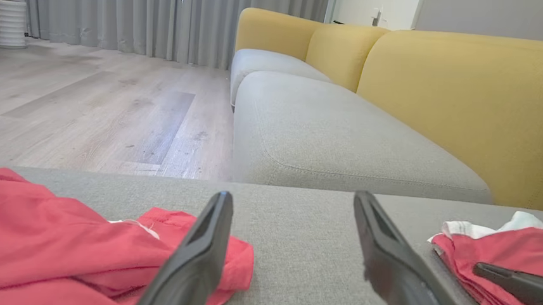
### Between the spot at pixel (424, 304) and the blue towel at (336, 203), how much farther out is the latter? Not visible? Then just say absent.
absent

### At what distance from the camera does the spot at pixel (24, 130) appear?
roughly 1274 mm

